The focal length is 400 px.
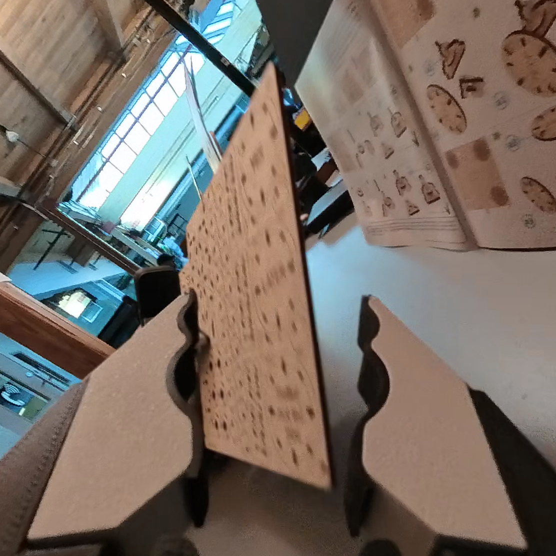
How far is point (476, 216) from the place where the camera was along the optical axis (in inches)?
9.66

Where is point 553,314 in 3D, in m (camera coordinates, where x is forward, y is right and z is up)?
(0.177, 0.124, -0.018)

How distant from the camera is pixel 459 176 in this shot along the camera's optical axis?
242 mm

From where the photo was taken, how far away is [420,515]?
0.060m

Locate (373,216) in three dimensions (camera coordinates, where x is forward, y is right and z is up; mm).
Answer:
(395, 93, 54)

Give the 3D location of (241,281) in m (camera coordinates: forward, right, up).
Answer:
(0.225, -0.019, -0.004)

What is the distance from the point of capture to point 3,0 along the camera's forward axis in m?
3.931

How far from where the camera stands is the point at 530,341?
0.580 feet

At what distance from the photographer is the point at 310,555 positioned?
195 millimetres

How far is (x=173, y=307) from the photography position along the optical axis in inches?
4.79

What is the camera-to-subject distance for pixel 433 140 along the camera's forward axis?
25.0 cm

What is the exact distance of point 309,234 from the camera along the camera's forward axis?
0.709m
